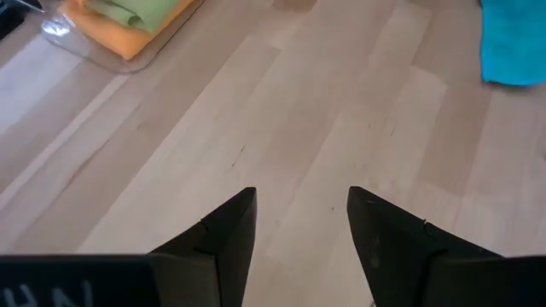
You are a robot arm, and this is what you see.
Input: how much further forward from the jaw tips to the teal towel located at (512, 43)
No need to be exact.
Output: ~25 centimetres
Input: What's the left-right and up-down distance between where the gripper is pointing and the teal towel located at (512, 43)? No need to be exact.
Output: right: 27 centimetres and up: 7 centimetres
